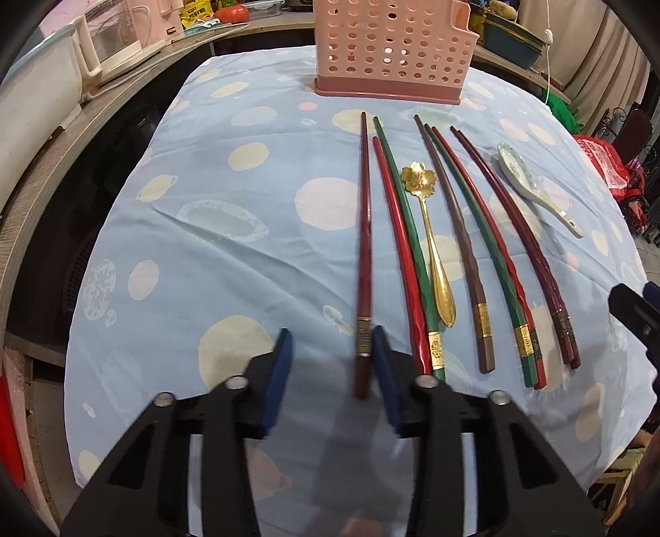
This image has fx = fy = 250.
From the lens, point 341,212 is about 159 mm away.
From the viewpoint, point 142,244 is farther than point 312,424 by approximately 45 mm.
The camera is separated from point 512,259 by 145 mm.
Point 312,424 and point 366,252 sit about 98 mm from each other.
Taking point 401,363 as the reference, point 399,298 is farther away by 45 mm.
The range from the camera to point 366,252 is 146 mm.
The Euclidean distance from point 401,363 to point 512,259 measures 123 mm.
